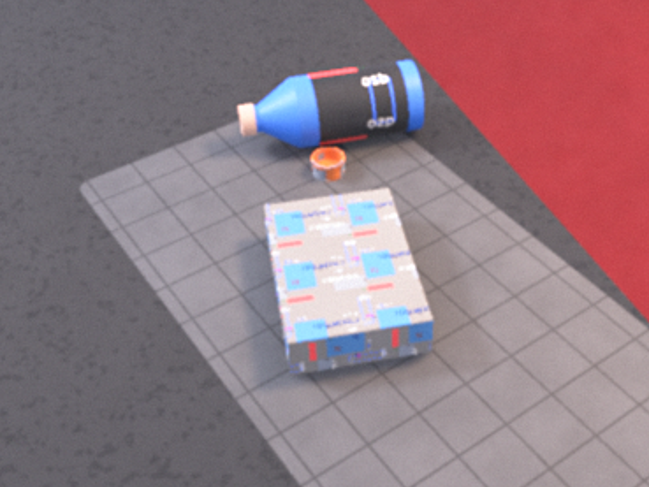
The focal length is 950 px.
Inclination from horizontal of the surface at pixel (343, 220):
0 deg
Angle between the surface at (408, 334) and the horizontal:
90 deg
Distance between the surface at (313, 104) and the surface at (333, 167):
0.063 meters
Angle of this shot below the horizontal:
43 deg
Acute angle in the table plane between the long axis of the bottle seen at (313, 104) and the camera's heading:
80 deg
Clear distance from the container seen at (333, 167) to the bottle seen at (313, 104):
0.008 meters
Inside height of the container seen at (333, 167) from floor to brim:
0.013 meters
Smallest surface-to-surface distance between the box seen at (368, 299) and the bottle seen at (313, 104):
0.098 meters
